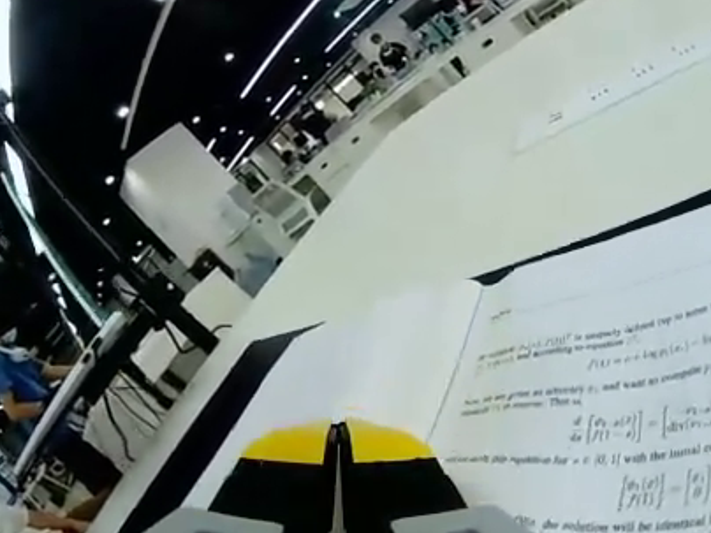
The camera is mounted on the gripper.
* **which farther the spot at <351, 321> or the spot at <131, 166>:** The spot at <131, 166>
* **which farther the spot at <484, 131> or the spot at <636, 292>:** The spot at <484, 131>
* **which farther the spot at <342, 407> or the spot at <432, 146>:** The spot at <432, 146>
